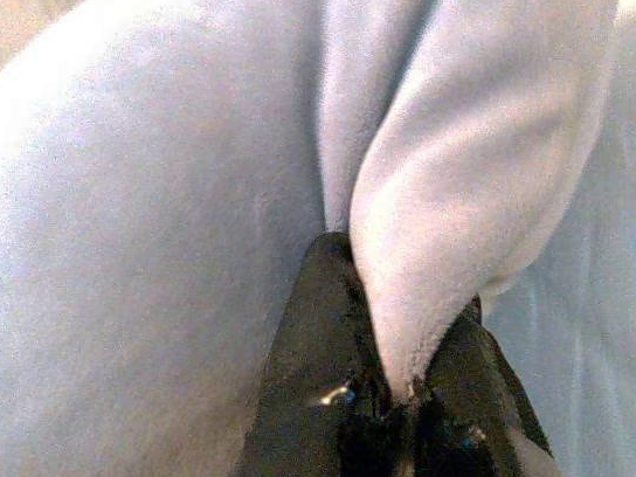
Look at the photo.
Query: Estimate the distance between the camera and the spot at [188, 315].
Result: Roughly 8.5 cm
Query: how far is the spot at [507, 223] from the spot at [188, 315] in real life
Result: Roughly 5.5 cm
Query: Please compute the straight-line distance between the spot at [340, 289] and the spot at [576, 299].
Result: Roughly 15.7 cm
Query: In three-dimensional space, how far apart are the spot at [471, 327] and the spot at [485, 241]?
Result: Roughly 1.3 cm
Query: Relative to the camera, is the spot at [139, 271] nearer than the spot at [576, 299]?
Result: Yes
